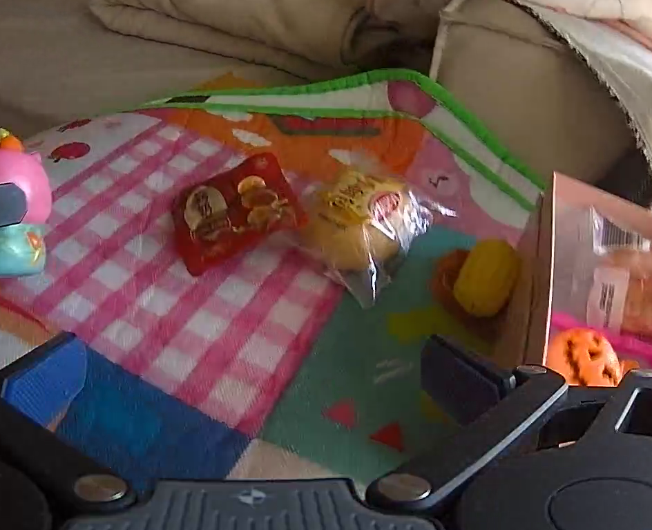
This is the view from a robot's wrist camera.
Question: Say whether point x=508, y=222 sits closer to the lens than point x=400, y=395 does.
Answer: No

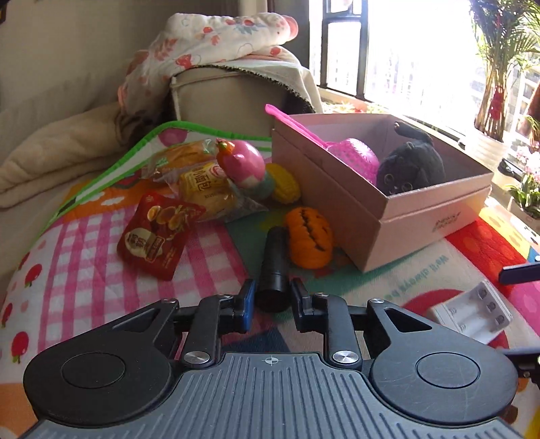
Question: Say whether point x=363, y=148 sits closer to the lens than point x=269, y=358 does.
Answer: No

